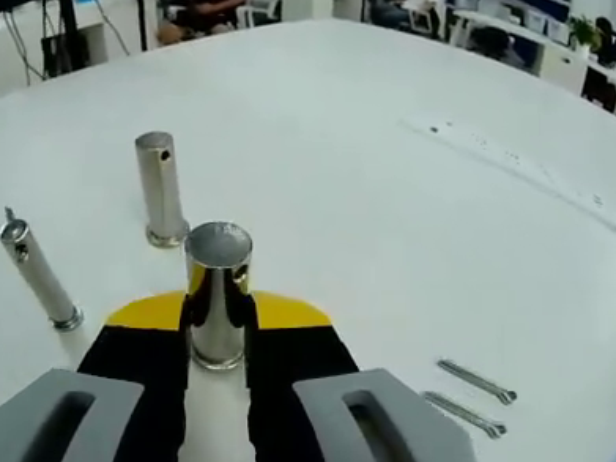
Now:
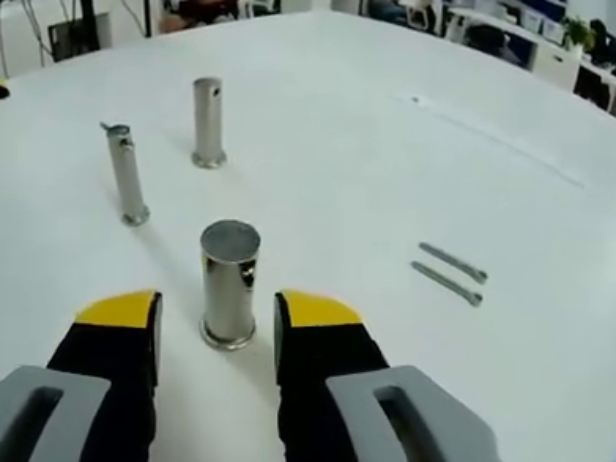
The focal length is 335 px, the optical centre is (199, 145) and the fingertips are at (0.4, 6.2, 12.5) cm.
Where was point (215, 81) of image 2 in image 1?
[163, 140]
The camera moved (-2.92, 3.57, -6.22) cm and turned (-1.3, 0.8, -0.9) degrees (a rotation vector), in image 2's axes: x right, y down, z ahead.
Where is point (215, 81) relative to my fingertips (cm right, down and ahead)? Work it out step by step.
Match in image 1: (163, 140)
Lens distortion: small
Corrected for the turn = (163, 140) rotated by (1.3, -0.8, 0.9) degrees = (158, 132)
Disparity in x = 158 - 215 = -57 px
Pixels from centre = 158 - 199 = -41 px
Depth = (focal length × move right - pixels from centre × move ahead) / disparity = (335 × (-2.92) - (-41) × (-6.22)) / (-57) = (-978.2 - 255.02) / (-57) = -1233.22 / (-57) = 21.6 cm
Right of the camera = (x - centre x) × depth / focal length = (215 - 199) × 21.6 / 335 = 1.0 cm
Down from the camera = (y - centre y) × depth / focal length = (81 - 145) × 21.6 / 335 = -4.1 cm
From the fingertips = (right, down, depth) - fingertips = (1.0, -4.1, 21.6) - (0.4, 6.2, 12.5) = (0.6, -10.3, 9.1) cm
Between the fingers? no
